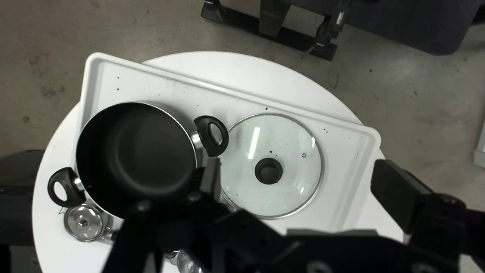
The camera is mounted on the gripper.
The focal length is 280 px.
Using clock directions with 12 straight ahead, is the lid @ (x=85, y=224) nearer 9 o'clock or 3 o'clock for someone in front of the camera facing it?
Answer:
3 o'clock
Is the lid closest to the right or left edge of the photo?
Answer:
left
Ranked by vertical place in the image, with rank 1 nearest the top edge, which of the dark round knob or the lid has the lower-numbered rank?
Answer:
the dark round knob
